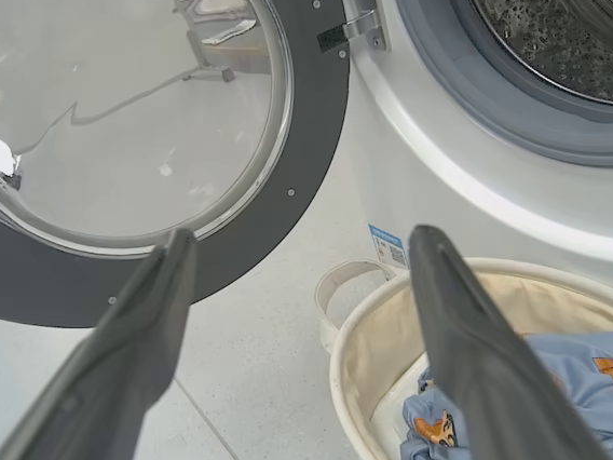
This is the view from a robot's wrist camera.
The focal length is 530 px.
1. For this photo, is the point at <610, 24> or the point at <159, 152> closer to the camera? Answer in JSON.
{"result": "point at <159, 152>"}
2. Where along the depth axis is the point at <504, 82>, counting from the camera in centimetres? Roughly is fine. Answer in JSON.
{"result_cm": 50}
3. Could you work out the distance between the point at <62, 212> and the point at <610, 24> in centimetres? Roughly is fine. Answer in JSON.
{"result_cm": 66}
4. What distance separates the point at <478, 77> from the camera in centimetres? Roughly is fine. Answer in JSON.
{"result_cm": 49}
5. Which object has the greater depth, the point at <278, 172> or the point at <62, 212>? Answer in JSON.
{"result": "point at <278, 172>"}
